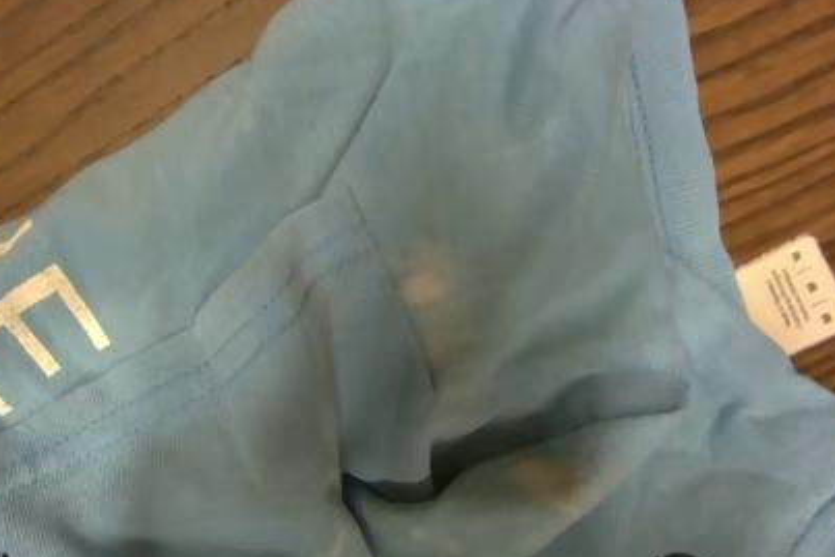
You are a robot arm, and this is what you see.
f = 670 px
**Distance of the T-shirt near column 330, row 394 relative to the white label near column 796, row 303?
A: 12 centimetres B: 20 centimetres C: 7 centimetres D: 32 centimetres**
A: 12 centimetres

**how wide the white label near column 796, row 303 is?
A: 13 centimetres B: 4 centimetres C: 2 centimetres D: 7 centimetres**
C: 2 centimetres

